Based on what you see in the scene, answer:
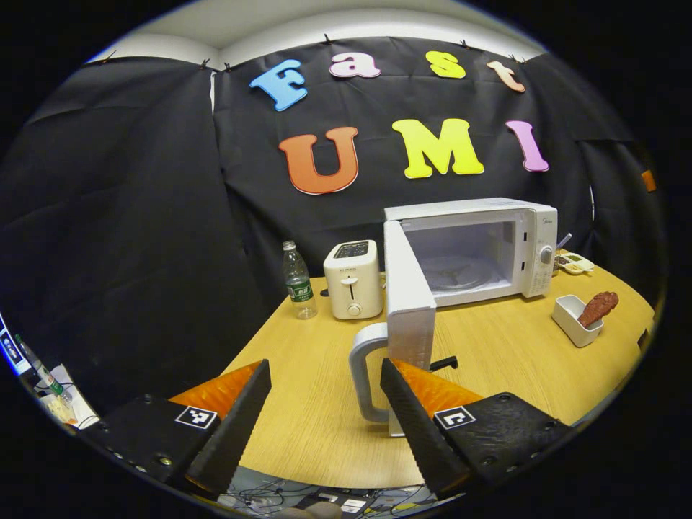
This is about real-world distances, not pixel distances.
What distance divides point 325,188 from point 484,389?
820 mm

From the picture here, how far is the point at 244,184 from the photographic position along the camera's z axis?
31.22 inches

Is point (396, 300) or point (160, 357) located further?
point (160, 357)

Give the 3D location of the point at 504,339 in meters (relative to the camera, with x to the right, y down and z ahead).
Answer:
(0.306, 0.170, 0.336)

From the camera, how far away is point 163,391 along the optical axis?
503 millimetres

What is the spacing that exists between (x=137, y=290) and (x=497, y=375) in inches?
37.01

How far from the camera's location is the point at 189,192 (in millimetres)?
649

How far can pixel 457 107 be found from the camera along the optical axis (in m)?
0.689

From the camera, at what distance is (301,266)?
531mm

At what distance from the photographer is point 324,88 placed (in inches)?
27.60

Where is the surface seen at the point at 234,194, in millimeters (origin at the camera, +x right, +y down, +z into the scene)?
(-437, -296, 802)

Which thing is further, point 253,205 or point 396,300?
point 253,205

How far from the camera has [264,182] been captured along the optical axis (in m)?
0.802

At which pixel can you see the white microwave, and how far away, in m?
(471, 249), 0.618 m

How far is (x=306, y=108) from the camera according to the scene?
28.79 inches

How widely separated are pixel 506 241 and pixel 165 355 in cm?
110.2

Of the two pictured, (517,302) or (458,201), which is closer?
(517,302)

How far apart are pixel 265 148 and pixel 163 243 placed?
1.819ft
